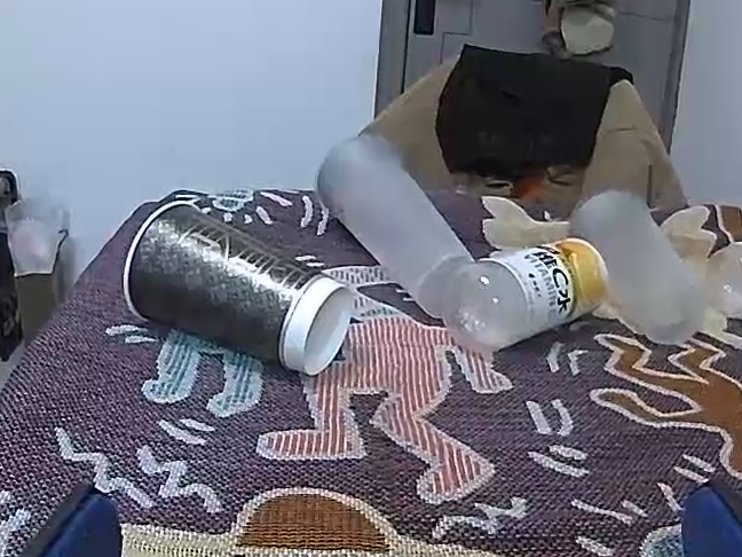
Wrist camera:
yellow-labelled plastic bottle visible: yes
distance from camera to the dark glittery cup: 42.9 centimetres
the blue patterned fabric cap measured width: can't see any blue patterned fabric cap
